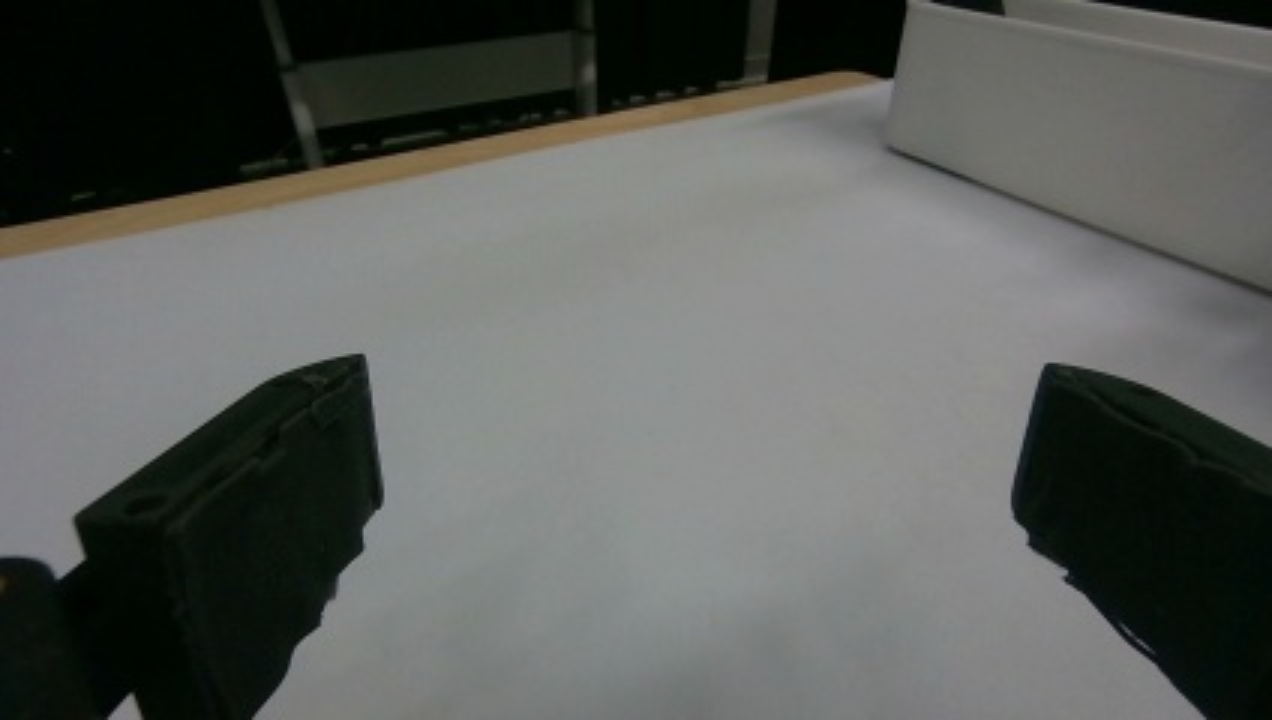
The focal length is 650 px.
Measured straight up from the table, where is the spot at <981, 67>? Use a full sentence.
Measured up from the table, the spot at <981, 67> is at 6.9 cm.
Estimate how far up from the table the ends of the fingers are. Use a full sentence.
The fingertips are 8.9 cm off the table.
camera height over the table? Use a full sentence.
The camera is 16.4 cm above the table.
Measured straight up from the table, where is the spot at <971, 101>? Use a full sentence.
Measured up from the table, the spot at <971, 101> is at 4.9 cm.
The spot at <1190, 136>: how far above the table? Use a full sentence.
The spot at <1190, 136> is 6.1 cm above the table.
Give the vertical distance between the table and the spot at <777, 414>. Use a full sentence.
Relative to the table, the height of the spot at <777, 414> is 0.0 cm.
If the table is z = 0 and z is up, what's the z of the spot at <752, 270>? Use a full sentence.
The spot at <752, 270> is 0.0 cm above the table.
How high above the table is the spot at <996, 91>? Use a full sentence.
The spot at <996, 91> is 5.8 cm above the table.
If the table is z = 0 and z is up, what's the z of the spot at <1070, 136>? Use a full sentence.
Measured up from the table, the spot at <1070, 136> is at 4.6 cm.
